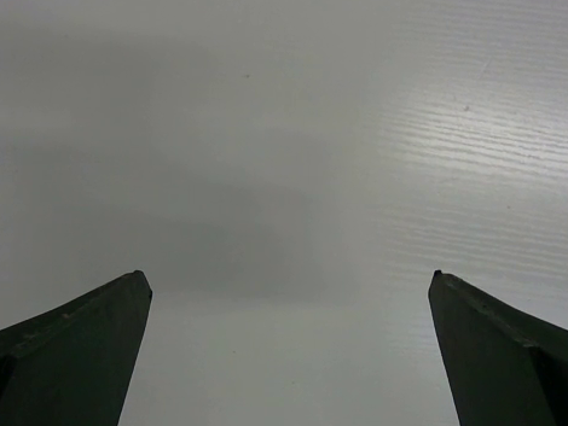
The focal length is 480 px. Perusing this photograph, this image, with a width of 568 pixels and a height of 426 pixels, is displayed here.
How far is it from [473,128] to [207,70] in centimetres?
14.5

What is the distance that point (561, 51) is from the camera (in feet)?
0.786

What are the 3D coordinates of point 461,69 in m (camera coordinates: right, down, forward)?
(0.093, -0.075, 0.245)

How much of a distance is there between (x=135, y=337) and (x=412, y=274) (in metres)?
0.174

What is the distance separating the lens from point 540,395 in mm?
76

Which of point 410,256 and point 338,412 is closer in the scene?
point 410,256

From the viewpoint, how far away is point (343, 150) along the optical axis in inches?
10.13

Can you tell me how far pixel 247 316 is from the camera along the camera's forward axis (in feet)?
0.919

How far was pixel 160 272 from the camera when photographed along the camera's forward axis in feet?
0.914

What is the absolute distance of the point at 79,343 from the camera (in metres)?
0.106

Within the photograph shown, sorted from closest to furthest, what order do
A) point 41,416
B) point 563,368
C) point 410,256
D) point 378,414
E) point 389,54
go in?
1. point 563,368
2. point 41,416
3. point 389,54
4. point 410,256
5. point 378,414

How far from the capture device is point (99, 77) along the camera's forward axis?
259 mm

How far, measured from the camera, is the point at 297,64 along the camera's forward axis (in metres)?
0.250

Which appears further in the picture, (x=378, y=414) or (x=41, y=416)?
(x=378, y=414)

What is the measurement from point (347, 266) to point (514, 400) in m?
0.184

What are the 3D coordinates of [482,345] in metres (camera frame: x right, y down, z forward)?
(0.044, 0.030, 0.102)

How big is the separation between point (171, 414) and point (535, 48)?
0.299m

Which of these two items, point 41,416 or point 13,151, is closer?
point 41,416

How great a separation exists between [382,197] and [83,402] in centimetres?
19.0

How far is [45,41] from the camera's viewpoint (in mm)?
257

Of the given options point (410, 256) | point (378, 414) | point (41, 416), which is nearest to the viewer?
point (41, 416)

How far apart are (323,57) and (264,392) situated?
7.86 inches

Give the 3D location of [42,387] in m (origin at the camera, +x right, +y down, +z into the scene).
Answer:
(-0.047, 0.034, 0.092)
